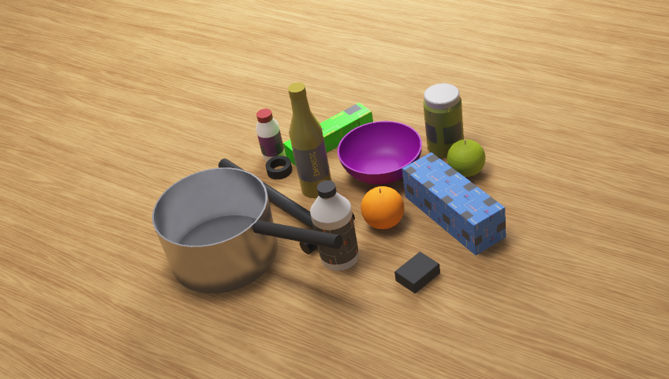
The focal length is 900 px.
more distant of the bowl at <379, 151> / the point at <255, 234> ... bowl at <379, 151>
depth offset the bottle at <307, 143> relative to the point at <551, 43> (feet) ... -1.2
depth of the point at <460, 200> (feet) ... 5.0
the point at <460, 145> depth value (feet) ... 5.3
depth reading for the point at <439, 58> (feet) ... 6.5
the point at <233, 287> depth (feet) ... 5.0
